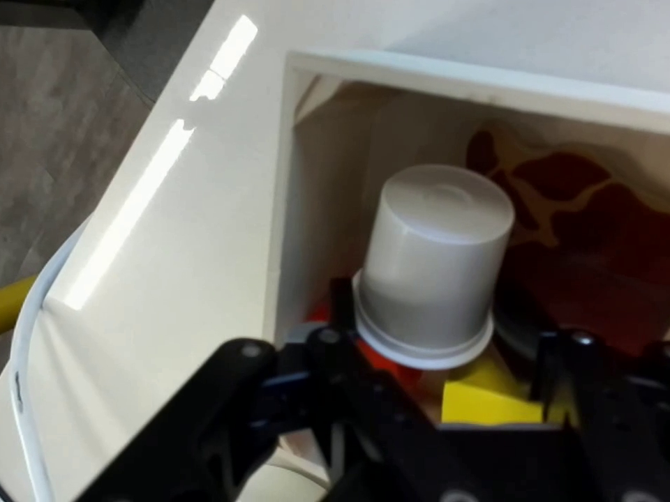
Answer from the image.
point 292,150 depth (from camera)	13.6 centimeters
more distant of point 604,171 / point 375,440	point 604,171
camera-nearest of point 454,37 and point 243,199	point 454,37
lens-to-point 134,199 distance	25.5 centimeters
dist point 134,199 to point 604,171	20.7 centimeters
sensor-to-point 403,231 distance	13.9 centimeters
